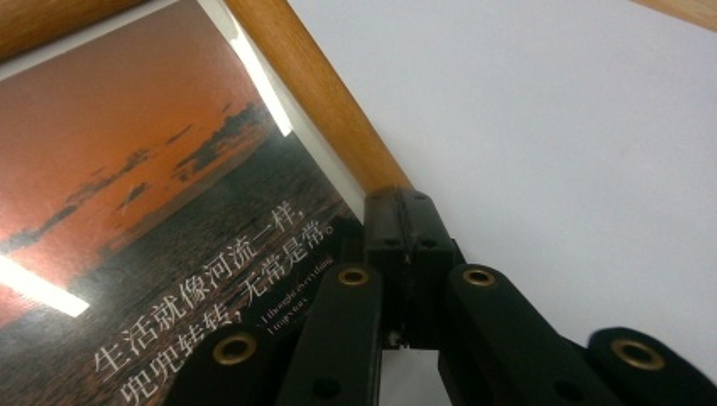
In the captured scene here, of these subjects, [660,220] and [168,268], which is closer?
[168,268]

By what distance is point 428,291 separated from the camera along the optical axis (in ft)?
0.256

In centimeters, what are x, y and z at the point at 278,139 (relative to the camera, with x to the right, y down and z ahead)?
(-3.0, -2.4, 13.9)

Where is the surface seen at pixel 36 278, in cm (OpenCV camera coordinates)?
(-8.5, 2.0, 9.7)

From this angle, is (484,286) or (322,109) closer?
(484,286)

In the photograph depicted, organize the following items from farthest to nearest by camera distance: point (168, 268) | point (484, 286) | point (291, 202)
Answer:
point (291, 202) > point (168, 268) > point (484, 286)

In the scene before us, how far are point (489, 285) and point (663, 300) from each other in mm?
102

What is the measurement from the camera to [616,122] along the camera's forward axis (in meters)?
0.172

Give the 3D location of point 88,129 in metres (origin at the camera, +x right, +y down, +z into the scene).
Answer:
(-0.087, -0.024, 0.118)

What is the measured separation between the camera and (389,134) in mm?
164

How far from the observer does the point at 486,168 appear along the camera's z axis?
15.6cm

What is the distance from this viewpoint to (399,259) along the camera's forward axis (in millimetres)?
78

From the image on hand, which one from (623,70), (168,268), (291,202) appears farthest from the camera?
(623,70)

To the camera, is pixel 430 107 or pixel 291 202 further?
pixel 430 107

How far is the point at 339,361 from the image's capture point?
5.1 centimetres

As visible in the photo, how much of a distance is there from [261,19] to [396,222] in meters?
0.098

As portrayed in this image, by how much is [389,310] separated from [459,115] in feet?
0.393

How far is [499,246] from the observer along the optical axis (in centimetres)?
13.7

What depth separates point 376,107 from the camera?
173mm

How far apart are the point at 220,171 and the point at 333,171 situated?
0.130ft

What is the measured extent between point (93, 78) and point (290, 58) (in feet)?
0.230

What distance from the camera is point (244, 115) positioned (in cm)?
13.8
